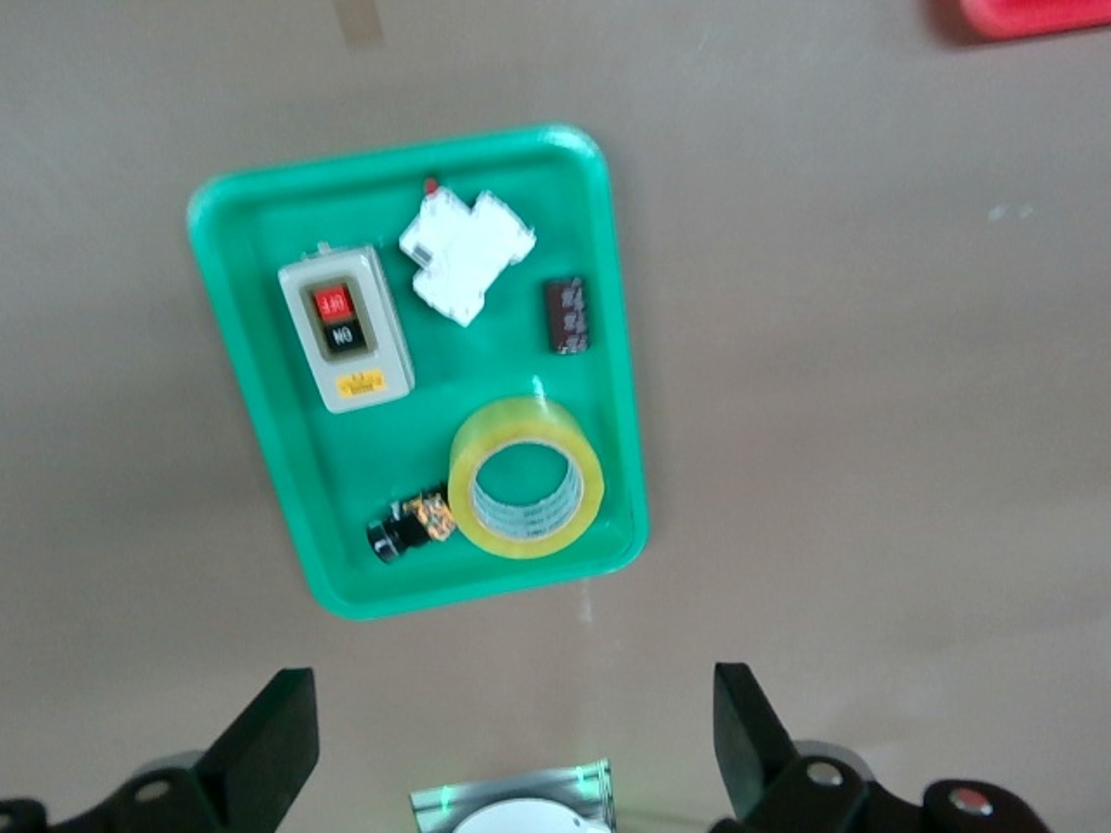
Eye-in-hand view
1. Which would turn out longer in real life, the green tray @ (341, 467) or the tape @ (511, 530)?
green tray
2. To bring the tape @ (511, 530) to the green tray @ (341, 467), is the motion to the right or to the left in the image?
left
